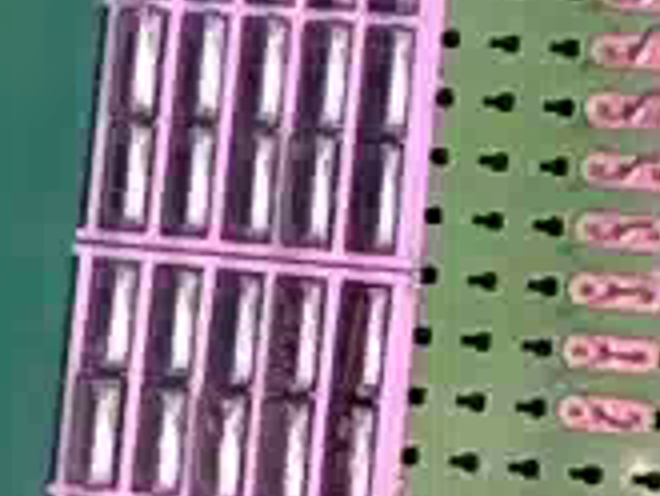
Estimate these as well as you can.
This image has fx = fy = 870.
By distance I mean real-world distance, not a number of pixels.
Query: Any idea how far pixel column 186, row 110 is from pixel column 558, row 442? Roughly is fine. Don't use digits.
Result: Thirty-nine centimetres.
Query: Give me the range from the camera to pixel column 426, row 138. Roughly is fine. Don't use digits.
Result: Sixty-seven centimetres.
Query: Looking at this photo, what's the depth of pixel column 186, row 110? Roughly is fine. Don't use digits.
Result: Sixty centimetres.
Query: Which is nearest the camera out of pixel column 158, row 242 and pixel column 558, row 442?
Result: Pixel column 158, row 242.
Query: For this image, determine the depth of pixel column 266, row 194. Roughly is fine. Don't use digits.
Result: Fifty-eight centimetres.
